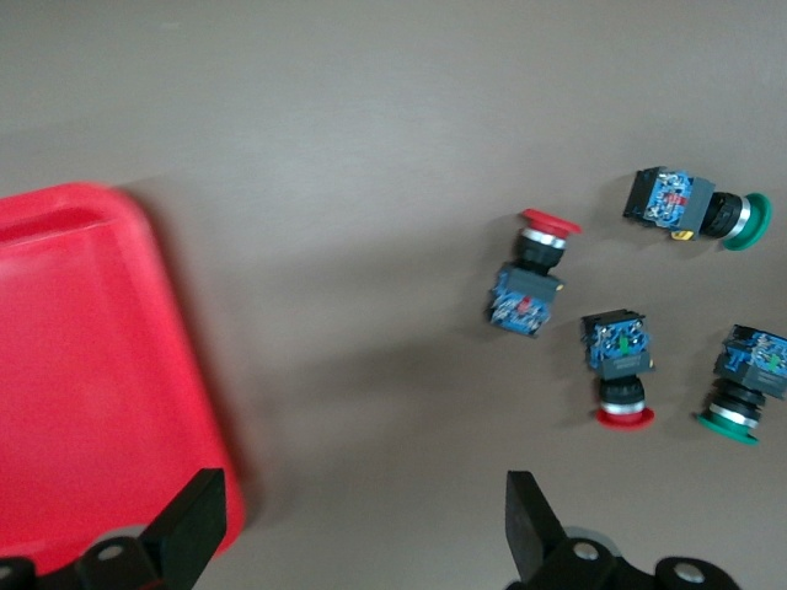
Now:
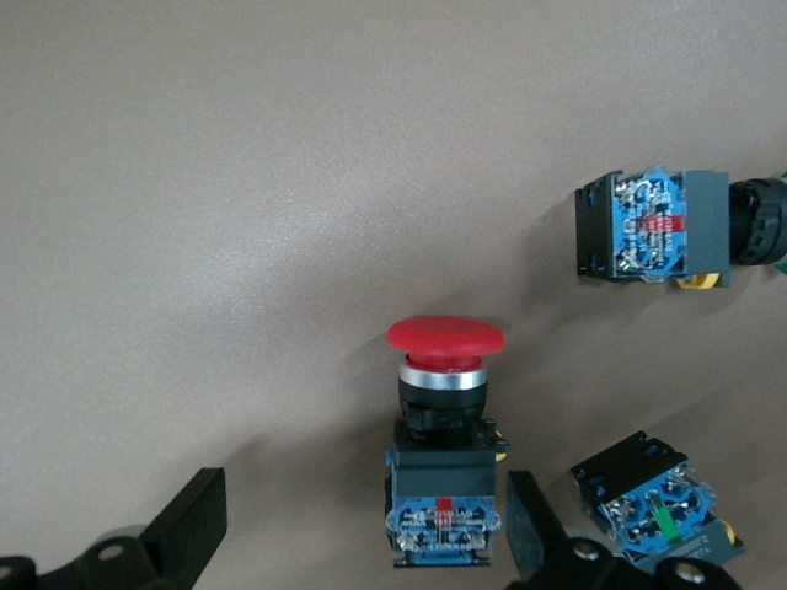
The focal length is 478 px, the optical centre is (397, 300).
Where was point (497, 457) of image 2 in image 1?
[558, 287]
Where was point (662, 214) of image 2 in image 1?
[677, 194]
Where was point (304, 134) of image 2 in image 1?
[510, 95]
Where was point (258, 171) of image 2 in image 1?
[481, 107]
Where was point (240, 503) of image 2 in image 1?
[412, 279]
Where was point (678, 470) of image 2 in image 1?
[639, 322]
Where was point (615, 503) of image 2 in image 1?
[604, 328]
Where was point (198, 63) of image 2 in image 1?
[469, 38]
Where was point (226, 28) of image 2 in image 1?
[490, 24]
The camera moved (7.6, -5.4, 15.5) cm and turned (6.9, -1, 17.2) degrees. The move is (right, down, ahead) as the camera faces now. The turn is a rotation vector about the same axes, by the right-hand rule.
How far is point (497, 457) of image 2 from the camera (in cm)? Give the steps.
In image 1: (558, 287)
Lens distortion: small
With the camera's turn undone = (558, 287) rotated by (-6.9, 1, -17.2) degrees = (564, 295)
Parallax in y = 295 - 457 = -162 px
Pixels from centre = 295 - 300 = -5 px
Depth = (focal length * move down - pixels from centre * move ahead) / parallax = (478 * (-5.4) - (-5) * 15.5) / (-162) = (-2581.2 - (-77.5)) / (-162) = -2503.7 / (-162) = 15.5 cm
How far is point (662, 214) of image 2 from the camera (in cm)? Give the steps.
In image 1: (677, 194)
Lens distortion: small
With the camera's turn undone = (677, 194) rotated by (-6.9, 1, -17.2) degrees = (645, 174)
Parallax in y = 174 - 214 = -40 px
Pixels from centre = 174 - 300 = -126 px
Depth = (focal length * move down - pixels from centre * move ahead) / parallax = (478 * (-5.4) - (-126) * 15.5) / (-40) = (-2581.2 - (-1953)) / (-40) = -628.2 / (-40) = 15.7 cm
